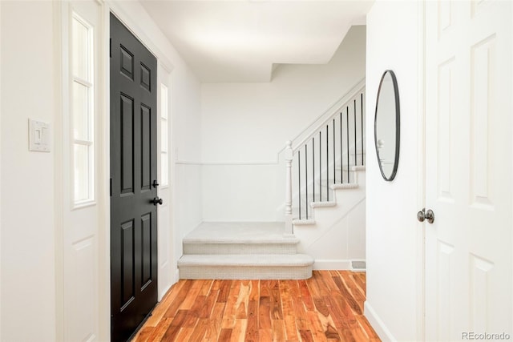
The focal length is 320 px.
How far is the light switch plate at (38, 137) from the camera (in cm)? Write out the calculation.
Endpoints: (39, 120), (39, 152)
Real size ≈ 13.6 cm
Size in pixels = 152 − 120 = 32 px
Distance = focal length × real size ÷ size in pixels = 320 × 13.6 ÷ 32 = 136.0 cm
